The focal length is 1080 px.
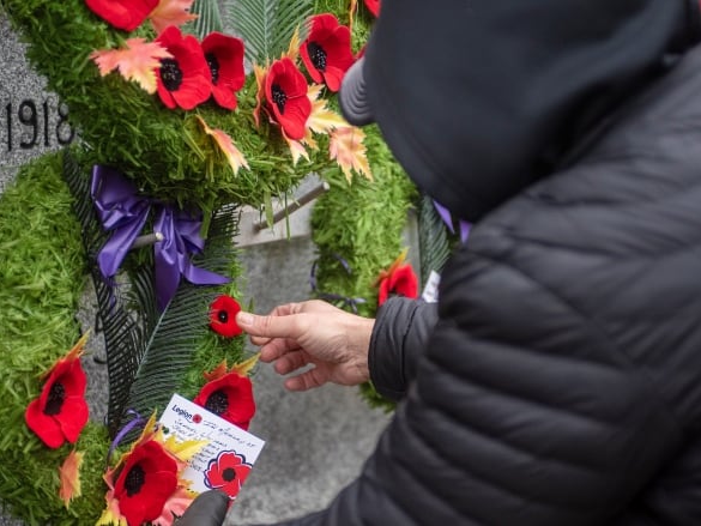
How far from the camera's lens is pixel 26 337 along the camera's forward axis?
1987mm

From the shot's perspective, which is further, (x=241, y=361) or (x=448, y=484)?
(x=241, y=361)

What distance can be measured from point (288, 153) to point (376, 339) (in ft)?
1.45

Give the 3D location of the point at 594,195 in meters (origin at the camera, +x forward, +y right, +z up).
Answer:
(1.05, 0.24, 0.06)

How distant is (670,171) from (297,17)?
4.65ft

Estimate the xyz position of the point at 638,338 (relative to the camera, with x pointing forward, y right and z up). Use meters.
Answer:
(1.01, 0.27, -0.07)

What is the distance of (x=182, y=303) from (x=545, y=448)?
134cm

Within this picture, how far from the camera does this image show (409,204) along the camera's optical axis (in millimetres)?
3005

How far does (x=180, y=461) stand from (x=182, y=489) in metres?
0.06

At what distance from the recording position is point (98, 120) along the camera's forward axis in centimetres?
196

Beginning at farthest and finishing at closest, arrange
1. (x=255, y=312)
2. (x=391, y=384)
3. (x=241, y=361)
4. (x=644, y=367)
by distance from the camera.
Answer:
1. (x=255, y=312)
2. (x=241, y=361)
3. (x=391, y=384)
4. (x=644, y=367)

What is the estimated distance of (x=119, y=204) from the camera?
2.12 metres

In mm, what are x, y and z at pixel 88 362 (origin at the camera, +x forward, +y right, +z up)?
(2673, -648, -245)

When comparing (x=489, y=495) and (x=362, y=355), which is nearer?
(x=489, y=495)

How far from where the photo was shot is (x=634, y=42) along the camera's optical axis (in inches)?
42.8

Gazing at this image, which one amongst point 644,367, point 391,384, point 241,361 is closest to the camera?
point 644,367

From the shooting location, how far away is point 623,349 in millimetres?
1015

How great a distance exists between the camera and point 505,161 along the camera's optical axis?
1.14 metres

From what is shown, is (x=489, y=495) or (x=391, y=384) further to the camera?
(x=391, y=384)

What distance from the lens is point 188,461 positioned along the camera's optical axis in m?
2.21

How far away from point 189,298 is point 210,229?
0.52 ft

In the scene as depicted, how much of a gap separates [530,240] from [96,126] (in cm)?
115

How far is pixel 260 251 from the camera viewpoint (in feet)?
10.2
